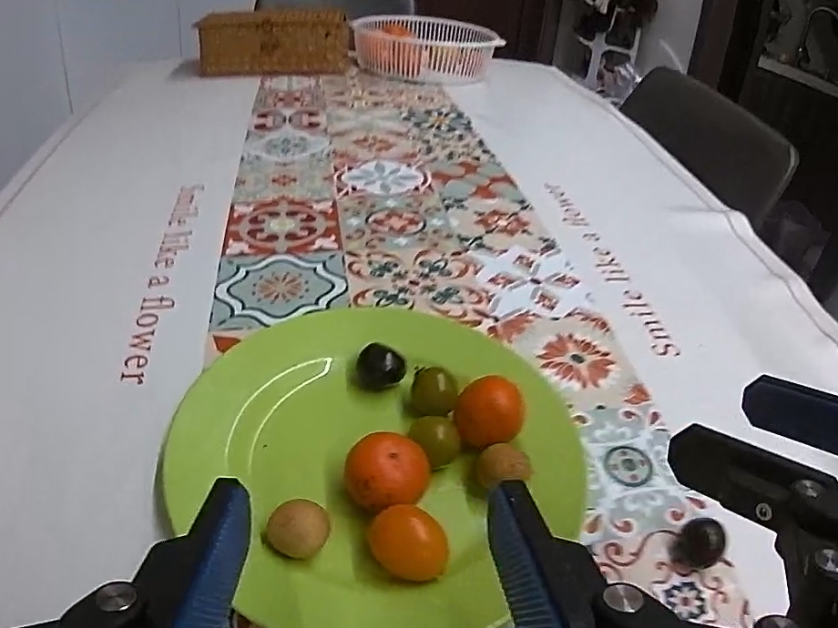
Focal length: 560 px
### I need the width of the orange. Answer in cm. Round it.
3 centimeters

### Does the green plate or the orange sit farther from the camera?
the green plate

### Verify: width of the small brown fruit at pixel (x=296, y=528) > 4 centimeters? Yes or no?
no

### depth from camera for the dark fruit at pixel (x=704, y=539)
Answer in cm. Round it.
24 centimeters

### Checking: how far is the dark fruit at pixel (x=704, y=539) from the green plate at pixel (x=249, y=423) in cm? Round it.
26 centimeters

